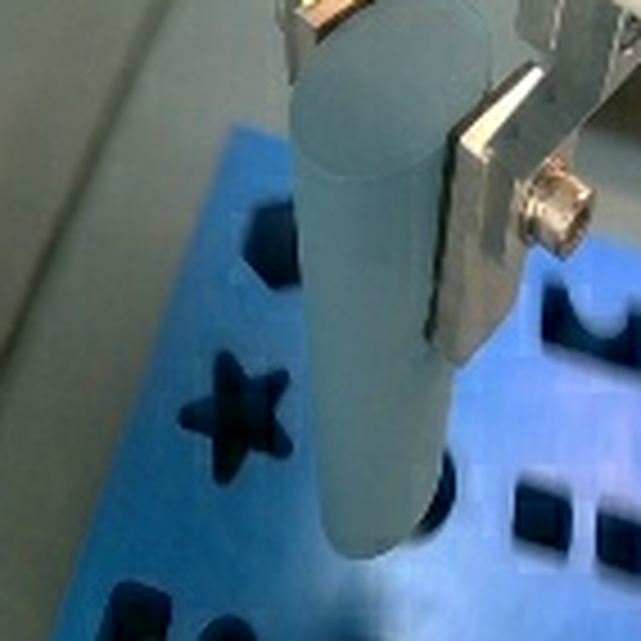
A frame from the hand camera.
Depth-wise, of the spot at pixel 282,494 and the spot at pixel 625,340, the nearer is the spot at pixel 282,494.
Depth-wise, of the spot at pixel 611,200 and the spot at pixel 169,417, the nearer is the spot at pixel 169,417.
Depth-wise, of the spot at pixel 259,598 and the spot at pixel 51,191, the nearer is the spot at pixel 259,598.
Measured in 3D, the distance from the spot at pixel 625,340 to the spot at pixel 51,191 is 29 cm.
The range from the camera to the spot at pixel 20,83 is 38 cm.
